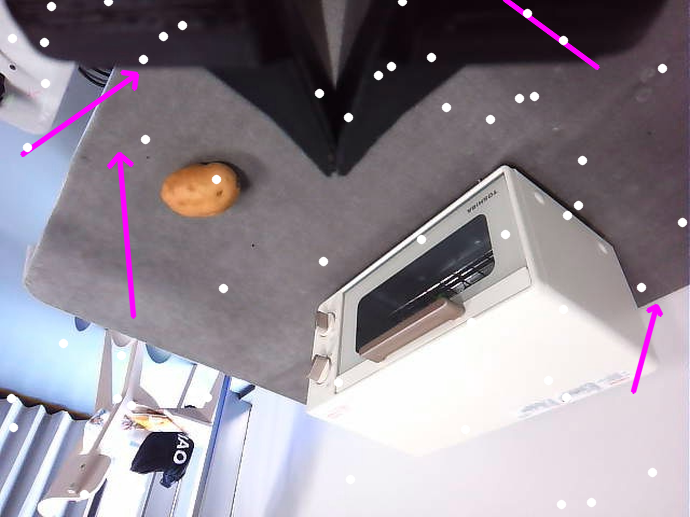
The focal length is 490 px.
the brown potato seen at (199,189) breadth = 6.2 centimetres.
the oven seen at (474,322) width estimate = 26.8 centimetres.
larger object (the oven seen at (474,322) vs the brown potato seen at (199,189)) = The oven.
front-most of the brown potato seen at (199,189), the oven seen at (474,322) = The oven.
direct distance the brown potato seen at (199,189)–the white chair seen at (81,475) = 149.5 centimetres.
